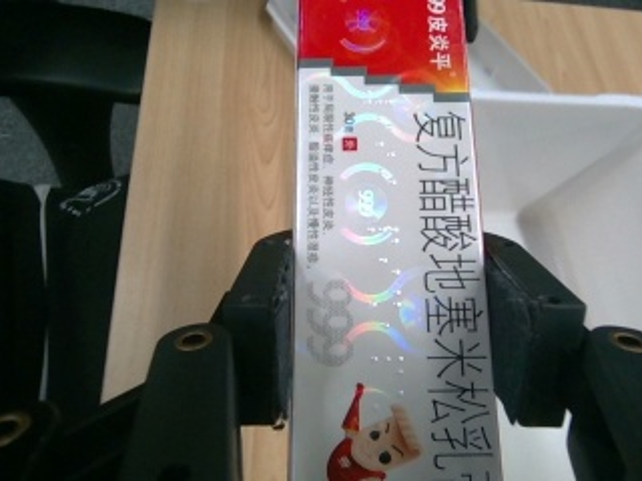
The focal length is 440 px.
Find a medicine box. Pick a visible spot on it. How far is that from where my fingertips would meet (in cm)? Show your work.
Where the fingertips would meet: pixel (380, 265), depth ≈ 11.2 cm
Medicine box: pixel (384, 201), depth ≈ 9.4 cm
Forward = object depth - fingertip depth = 9.4 - 11.2 = -1.8 cm
Right of the fingertips ≈ -0.1 cm
Down from the fingertips ≈ -1.5 cm
Straight-line distance = sqrt(forward^2 + right^2 + down^2) = sqrt((-1.8)^2 + (-0.1)^2 + (-1.5)^2) = 2.3 cm
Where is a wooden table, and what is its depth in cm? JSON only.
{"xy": [213, 151], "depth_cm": 33.7}
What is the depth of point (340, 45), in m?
0.11
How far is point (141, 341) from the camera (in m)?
0.28
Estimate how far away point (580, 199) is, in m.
0.31
